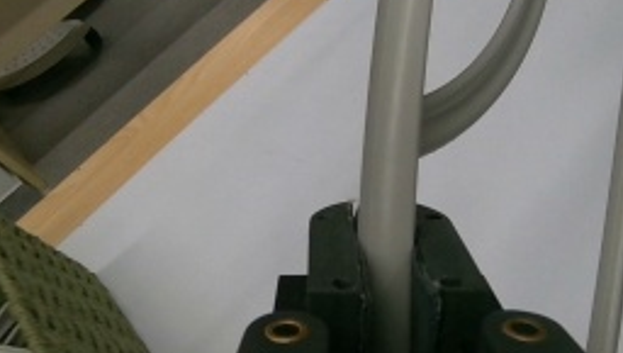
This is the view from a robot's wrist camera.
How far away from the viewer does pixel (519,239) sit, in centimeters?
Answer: 31.4
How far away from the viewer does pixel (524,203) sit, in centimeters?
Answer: 32.6
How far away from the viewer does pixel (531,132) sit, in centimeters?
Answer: 35.5
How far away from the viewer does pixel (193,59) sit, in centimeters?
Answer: 160.0
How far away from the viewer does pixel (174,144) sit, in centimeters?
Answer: 47.1
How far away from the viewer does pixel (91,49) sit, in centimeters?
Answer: 183.6
